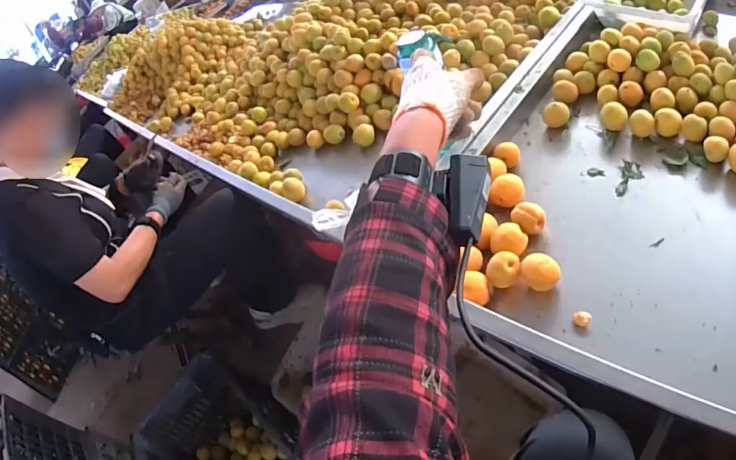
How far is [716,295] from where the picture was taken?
1.623ft

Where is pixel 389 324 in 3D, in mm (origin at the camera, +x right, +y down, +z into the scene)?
(12, 55, 274)

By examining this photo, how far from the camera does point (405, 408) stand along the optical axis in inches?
9.01

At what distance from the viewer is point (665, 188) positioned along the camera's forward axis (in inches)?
25.30

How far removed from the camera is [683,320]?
0.497m

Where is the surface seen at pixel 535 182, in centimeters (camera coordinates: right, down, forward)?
(28.5, -8.2, 77.0)

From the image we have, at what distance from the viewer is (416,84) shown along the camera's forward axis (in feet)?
1.412

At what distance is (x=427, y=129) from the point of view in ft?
1.285

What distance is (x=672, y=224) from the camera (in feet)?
1.949

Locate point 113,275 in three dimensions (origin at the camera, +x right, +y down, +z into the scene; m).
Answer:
(-0.569, 0.103, 0.927)

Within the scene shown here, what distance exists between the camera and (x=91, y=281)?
2.953ft

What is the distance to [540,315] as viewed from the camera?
61.1cm
